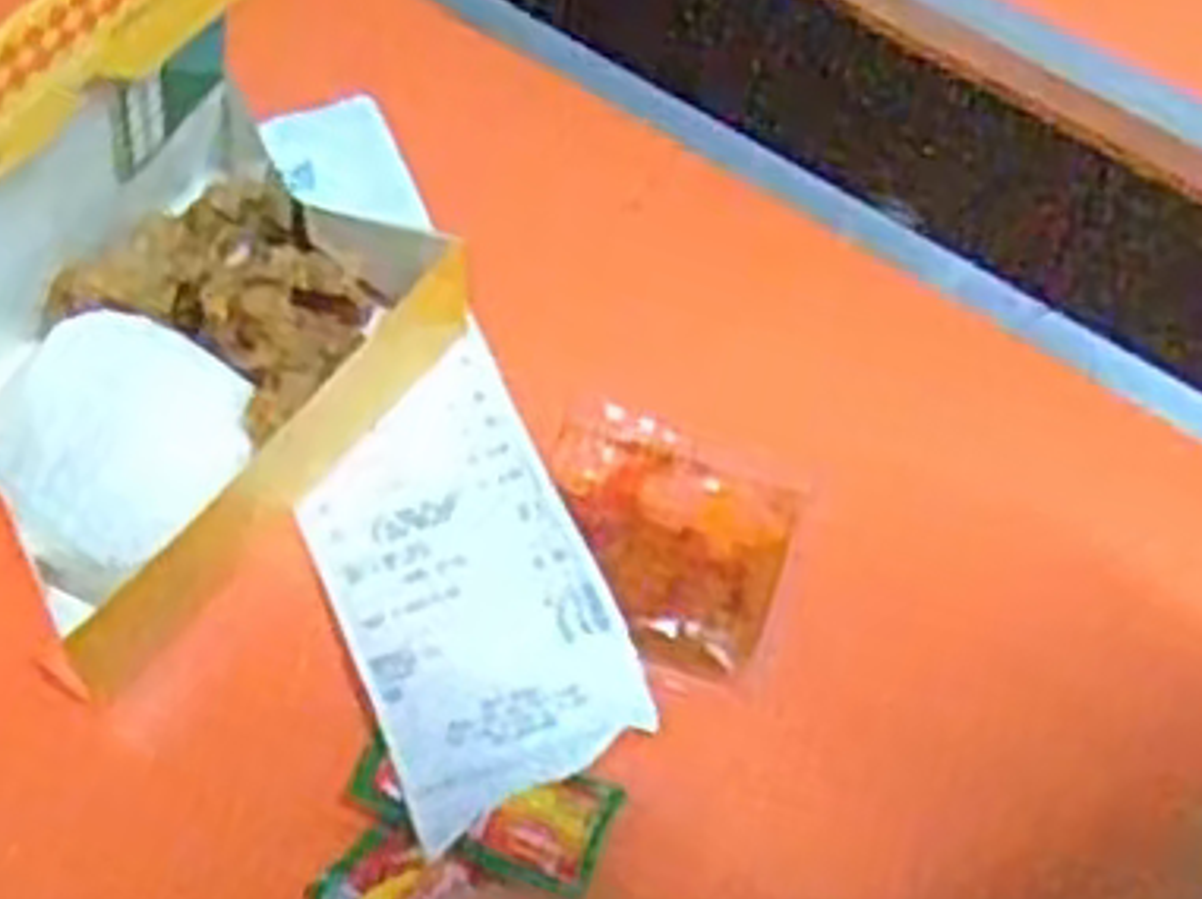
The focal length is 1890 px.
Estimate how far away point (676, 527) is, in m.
0.59
